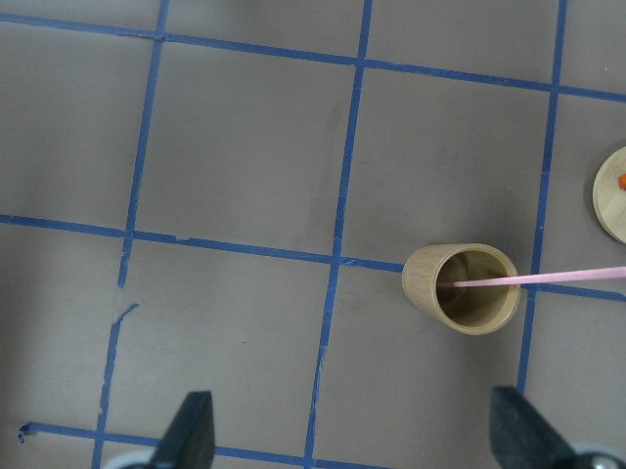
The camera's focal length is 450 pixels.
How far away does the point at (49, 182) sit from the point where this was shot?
53.9 cm.
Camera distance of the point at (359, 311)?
54.0 cm.
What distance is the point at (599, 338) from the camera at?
54.4 cm.
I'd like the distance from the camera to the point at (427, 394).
53.9 cm.
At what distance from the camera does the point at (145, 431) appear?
53.6 cm.
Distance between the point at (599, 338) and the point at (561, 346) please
4.7 cm.
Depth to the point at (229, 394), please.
53.8 cm.
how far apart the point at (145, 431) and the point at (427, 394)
33.8 cm.
